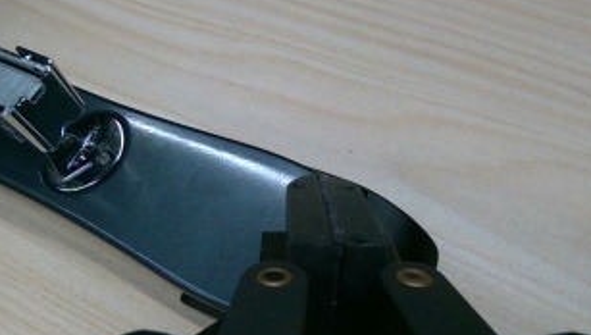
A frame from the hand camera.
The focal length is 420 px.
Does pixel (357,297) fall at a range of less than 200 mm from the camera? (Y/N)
Y
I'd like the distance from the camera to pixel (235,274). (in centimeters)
10.8 cm
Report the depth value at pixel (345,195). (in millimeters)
91 mm
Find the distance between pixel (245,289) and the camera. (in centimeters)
6.6 cm
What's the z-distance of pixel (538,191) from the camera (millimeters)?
135 mm
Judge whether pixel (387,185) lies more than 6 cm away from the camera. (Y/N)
Y
